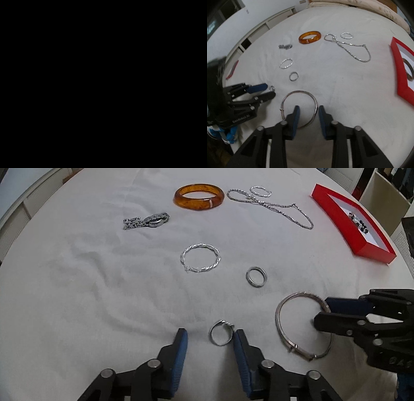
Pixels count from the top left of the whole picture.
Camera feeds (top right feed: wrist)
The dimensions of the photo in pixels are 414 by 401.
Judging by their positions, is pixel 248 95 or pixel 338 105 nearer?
pixel 338 105

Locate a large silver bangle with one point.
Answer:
(316,102)

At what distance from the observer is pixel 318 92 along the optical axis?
0.133 meters

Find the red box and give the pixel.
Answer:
[401,72]

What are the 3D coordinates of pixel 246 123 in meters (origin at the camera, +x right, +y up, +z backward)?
(-0.166, -0.097, -0.142)

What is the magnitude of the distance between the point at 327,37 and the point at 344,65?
126 mm

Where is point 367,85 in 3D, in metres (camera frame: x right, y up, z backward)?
(0.101, 0.002, -0.113)

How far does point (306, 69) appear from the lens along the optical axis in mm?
163

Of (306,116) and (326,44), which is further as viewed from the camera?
(326,44)

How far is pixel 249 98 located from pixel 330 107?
0.211 m

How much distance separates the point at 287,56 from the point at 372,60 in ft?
0.721

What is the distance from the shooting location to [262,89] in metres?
0.165

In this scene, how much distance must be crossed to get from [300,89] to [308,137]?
8.6cm

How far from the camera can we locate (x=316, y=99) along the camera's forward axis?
0.419 feet

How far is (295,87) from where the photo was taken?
0.150 m

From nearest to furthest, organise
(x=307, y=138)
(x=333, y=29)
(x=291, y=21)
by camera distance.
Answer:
(x=307, y=138)
(x=333, y=29)
(x=291, y=21)

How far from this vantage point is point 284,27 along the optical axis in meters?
0.407

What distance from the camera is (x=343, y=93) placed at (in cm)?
12.0

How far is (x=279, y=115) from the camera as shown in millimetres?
132
